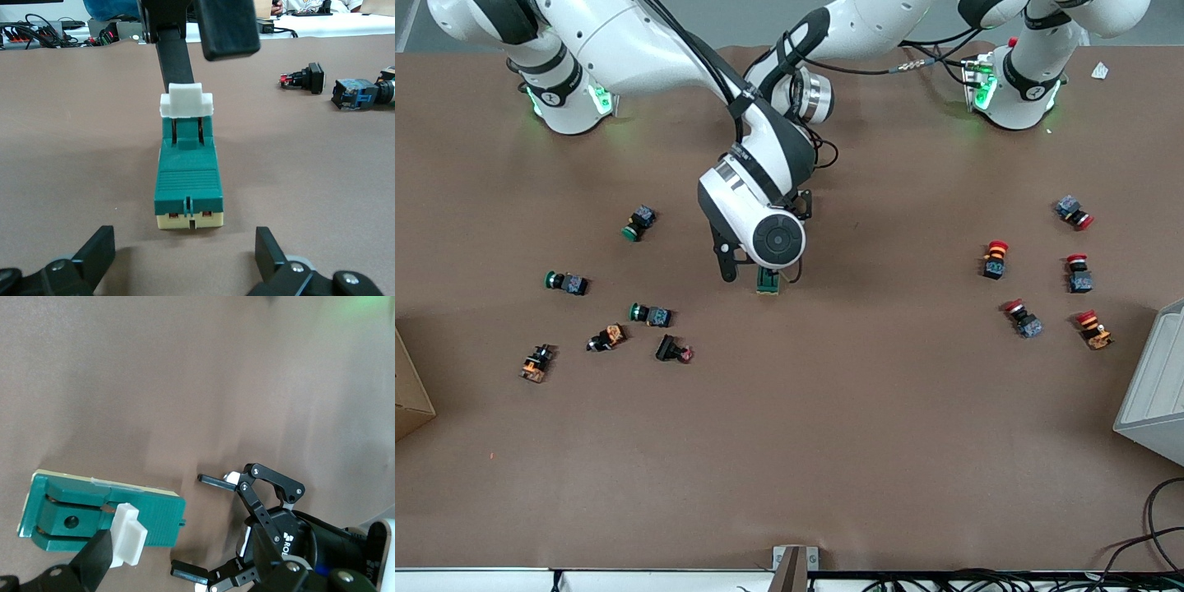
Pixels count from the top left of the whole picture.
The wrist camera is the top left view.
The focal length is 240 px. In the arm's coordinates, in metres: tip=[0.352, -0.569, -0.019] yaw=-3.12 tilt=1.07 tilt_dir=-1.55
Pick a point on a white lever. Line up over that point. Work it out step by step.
White lever: at (187, 102)
Spot straight below the gripper: (184, 240)
Gap right in the picture ≈ 0.004 m
Gap up in the picture ≈ 0.072 m
Picture right, in the arm's axes = (cos(yaw), sin(yaw)) = (cos(-3.12), sin(-3.12)) = (-1.000, -0.022)
Picture up, in the arm's axes = (-sin(yaw), cos(yaw)) = (0.022, -1.000)
Move = gap right × picture right + gap up × picture up = 0.004 × (-1.000, -0.022) + 0.072 × (0.022, -1.000) = (-0.002, -0.072) m
Target = tip + move = (0.352, -0.569) + (-0.002, -0.072) = (0.350, -0.641) m
Distance to move = √((-0.002)² + (-0.072)²) = 0.072 m
Lined up already (within 0.02 m)? 0.072 ≥ 0.02, so no
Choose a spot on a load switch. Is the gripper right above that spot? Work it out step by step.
Load switch: at (188, 178)
Spot straight below the gripper: (184, 240)
Gap right in the picture ≈ 0.004 m
Gap up in the picture ≈ 0.020 m
Picture right, in the arm's axes = (cos(yaw), sin(yaw)) = (cos(-3.12), sin(-3.12)) = (-1.000, -0.022)
Picture up, in the arm's axes = (-sin(yaw), cos(yaw)) = (0.022, -1.000)
Move = gap right × picture right + gap up × picture up = 0.004 × (-1.000, -0.022) + 0.020 × (0.022, -1.000) = (-0.004, -0.020) m
Target = tip + move = (0.352, -0.569) + (-0.004, -0.020) = (0.348, -0.589) m
Distance to move = √((-0.004)² + (-0.020)²) = 0.02040 m
Lined up (within 0.02 m)? 0.02040 ≥ 0.02, so no
